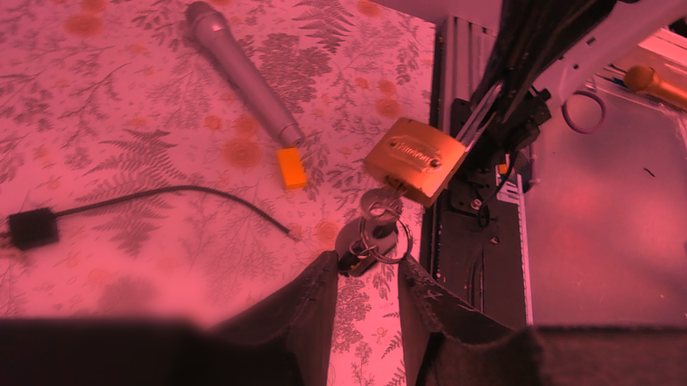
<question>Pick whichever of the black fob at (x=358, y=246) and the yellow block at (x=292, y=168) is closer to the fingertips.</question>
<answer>the black fob</answer>
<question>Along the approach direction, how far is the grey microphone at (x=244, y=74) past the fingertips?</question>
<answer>13.8 inches</answer>
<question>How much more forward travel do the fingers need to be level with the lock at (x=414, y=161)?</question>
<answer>0.8 inches</answer>
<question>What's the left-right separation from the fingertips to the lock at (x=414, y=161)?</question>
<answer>0.7 inches to the right</answer>
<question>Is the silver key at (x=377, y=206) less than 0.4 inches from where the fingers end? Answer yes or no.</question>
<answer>no</answer>
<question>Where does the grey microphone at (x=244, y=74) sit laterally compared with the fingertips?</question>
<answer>6.2 inches to the left</answer>
